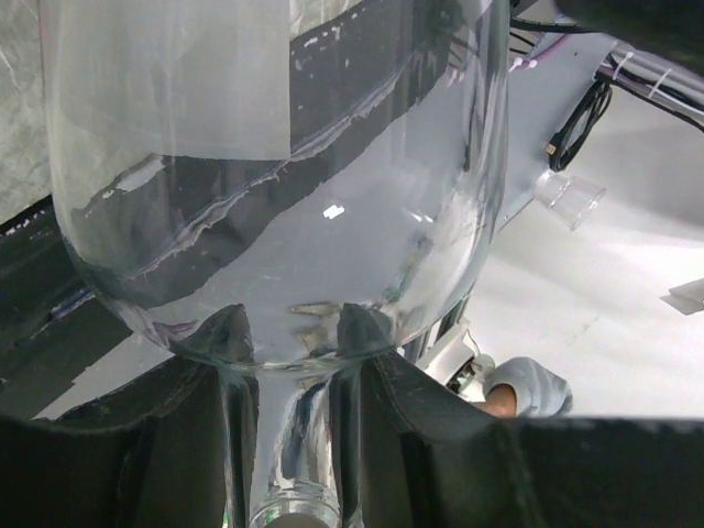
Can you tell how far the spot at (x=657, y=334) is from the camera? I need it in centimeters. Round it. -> 140 cm.
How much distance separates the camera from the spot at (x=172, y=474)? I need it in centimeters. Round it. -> 7 cm.
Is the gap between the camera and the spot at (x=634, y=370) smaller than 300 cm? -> Yes.
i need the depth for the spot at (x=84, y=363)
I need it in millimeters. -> 289 mm.
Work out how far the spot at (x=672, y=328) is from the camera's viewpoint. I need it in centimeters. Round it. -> 135 cm.
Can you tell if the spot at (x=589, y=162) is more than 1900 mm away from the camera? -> No.
